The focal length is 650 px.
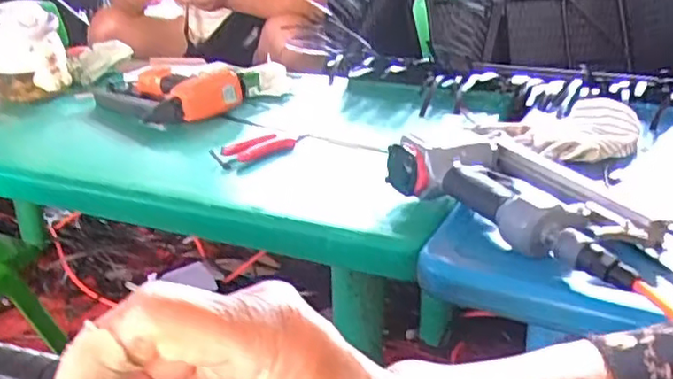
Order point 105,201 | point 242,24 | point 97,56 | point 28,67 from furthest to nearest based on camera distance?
point 242,24
point 97,56
point 28,67
point 105,201

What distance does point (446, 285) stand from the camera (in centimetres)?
58.0

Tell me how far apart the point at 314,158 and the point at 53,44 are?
1.839ft

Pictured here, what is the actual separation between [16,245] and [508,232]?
38.68 inches

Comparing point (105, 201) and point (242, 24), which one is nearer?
point (105, 201)

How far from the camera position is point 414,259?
63.5 cm

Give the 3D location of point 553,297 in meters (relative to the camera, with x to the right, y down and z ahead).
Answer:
(0.180, 0.090, 0.544)

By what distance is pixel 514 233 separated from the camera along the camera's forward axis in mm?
587

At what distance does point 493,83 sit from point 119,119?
62.1cm

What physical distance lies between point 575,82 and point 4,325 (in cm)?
125.3

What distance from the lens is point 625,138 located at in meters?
0.82

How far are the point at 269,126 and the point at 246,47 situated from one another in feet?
3.59

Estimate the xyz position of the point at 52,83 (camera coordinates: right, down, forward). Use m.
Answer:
(-0.491, -0.183, 1.132)

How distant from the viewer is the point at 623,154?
0.81 meters

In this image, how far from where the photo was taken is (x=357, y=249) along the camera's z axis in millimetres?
657

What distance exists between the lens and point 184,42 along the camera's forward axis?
6.760 feet

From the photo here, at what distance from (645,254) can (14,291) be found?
90.8 cm

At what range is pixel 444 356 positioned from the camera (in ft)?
4.07

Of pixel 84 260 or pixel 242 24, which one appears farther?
pixel 242 24

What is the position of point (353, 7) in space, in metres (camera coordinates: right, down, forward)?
(0.036, -0.384, 1.382)

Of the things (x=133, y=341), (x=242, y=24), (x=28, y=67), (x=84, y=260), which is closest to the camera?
(x=133, y=341)

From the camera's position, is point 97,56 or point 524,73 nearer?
point 524,73

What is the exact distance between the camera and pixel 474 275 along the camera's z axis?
1.884 ft
